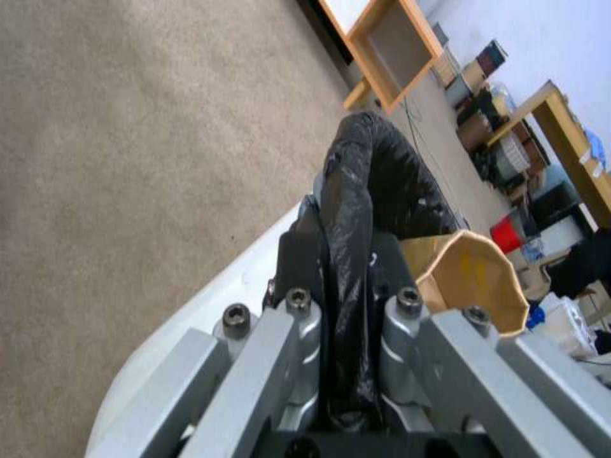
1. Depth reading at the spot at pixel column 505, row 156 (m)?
around 3.137 m
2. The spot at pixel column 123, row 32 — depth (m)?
around 0.717 m
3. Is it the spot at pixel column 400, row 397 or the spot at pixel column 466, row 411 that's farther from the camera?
the spot at pixel column 400, row 397
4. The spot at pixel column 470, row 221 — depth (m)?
around 2.149 m
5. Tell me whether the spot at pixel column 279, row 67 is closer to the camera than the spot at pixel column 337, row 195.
nope
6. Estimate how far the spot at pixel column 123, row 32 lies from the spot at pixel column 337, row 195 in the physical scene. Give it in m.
around 0.816 m
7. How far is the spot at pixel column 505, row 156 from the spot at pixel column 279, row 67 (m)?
around 2.909 m
